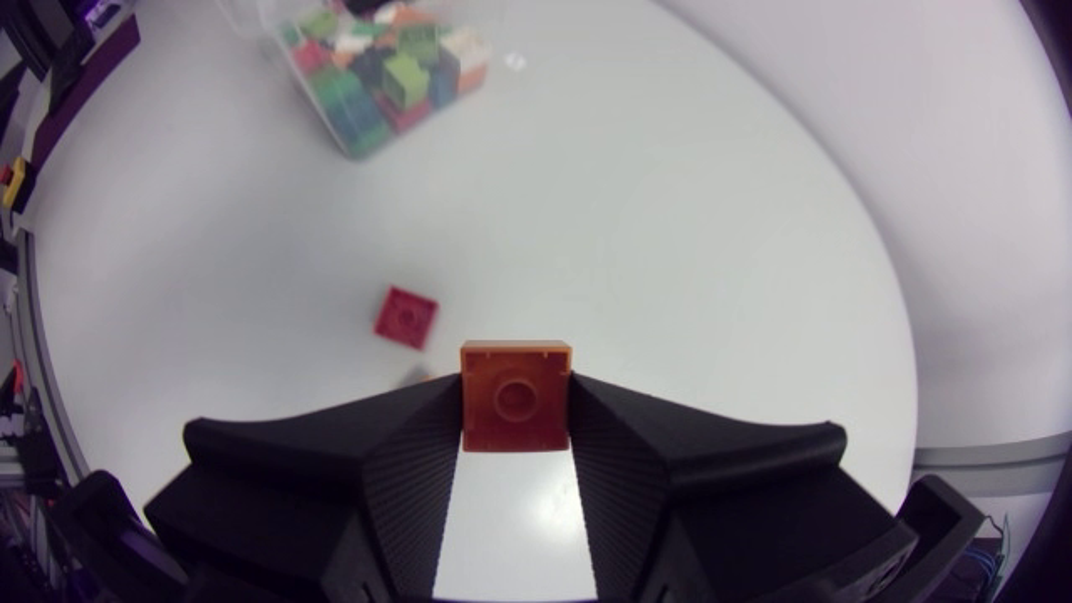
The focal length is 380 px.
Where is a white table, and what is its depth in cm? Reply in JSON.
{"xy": [721, 252], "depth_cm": 28.7}
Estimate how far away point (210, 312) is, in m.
0.22
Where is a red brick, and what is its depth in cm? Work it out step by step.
Position in the image: (404, 314)
Opposite edges: (397, 341), (413, 294)
Apparent size = √((413 - 397)² + (341 - 294)²) = 50 px
Real size ≈ 3.0 cm
Depth = focal length · real size / apparent size = 380 · 3.0 / 50 = 22.8 cm
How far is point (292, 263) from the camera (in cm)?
23.7
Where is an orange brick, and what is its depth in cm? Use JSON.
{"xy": [515, 411], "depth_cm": 10.2}
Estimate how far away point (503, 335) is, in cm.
24.6
